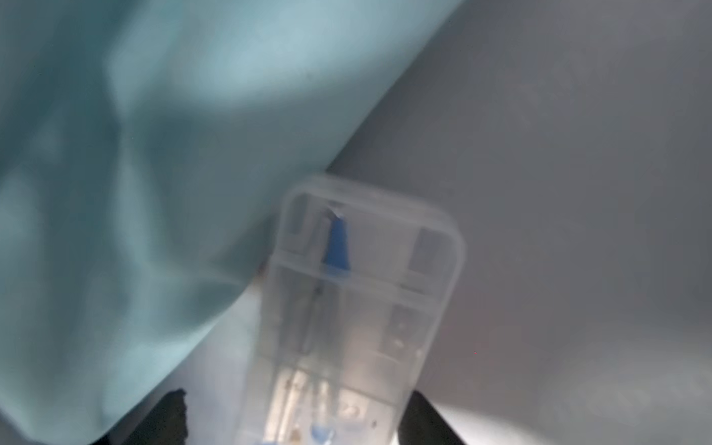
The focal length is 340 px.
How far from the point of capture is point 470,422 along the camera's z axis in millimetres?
117

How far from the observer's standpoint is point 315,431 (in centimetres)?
11.5

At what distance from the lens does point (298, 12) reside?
0.064m

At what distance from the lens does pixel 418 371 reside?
0.115 meters

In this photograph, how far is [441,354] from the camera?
0.113m

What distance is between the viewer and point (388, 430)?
11.6 cm

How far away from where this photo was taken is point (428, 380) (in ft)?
0.379
